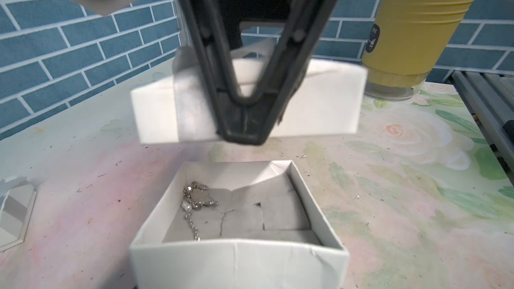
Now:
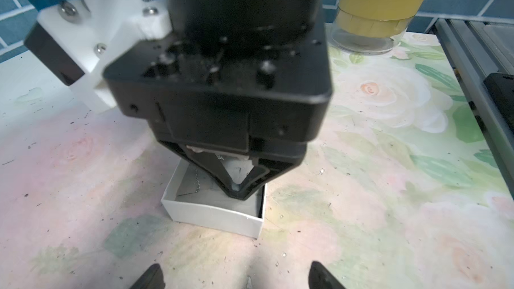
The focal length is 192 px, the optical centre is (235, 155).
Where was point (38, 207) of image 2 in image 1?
[130, 210]
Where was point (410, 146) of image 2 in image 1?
[436, 180]
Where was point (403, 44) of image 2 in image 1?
[422, 92]
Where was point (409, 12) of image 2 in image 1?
[426, 67]
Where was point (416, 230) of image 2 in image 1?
[448, 250]
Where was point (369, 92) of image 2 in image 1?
[394, 132]
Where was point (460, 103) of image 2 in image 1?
[481, 145]
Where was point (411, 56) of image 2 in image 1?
[431, 103]
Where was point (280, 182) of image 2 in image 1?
[323, 203]
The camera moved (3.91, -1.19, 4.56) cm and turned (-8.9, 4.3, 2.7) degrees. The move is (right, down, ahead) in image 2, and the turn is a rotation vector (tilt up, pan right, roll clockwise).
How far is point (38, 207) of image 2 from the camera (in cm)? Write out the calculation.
Match in image 1: (130, 210)
Lens distortion: small
Corrected for the turn = (130, 210) rotated by (8.9, -4.3, -2.7) degrees = (117, 186)
Shift in x = 117 - 38 = 79 px
Pixels from centre = 117 - 235 = -118 px
Depth = (focal length * move right - pixels from centre * move ahead) / shift = (192 * 3.91 - (-118) * 4.56) / 79 = (750.72 - (-538.08)) / 79 = 1288.8 / 79 = 16.3 cm
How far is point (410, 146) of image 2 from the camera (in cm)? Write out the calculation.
Match in image 1: (436, 180)
Lens distortion: small
Corrected for the turn = (436, 180) rotated by (8.9, -4.3, -2.7) degrees = (407, 141)
Shift in y = 141 - 146 = -5 px, too small to triangulate
Depth ~ 19.6 cm
